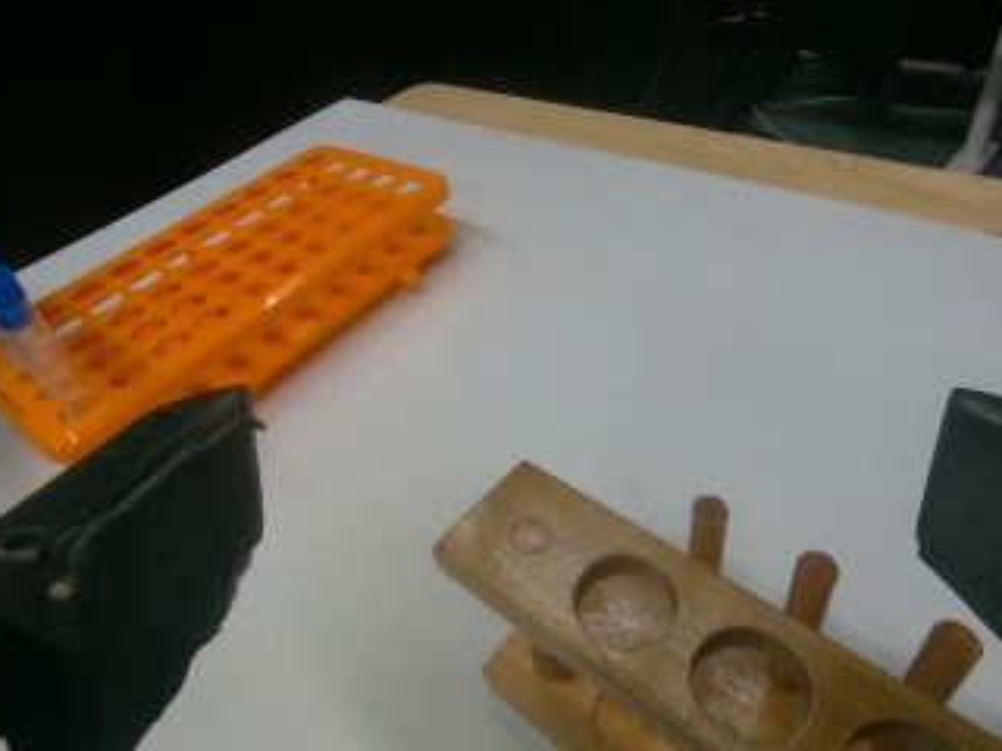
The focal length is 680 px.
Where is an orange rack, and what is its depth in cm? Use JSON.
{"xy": [205, 311], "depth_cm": 32.7}
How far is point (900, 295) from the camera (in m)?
0.33
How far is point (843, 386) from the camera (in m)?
0.30
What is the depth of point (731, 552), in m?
0.25
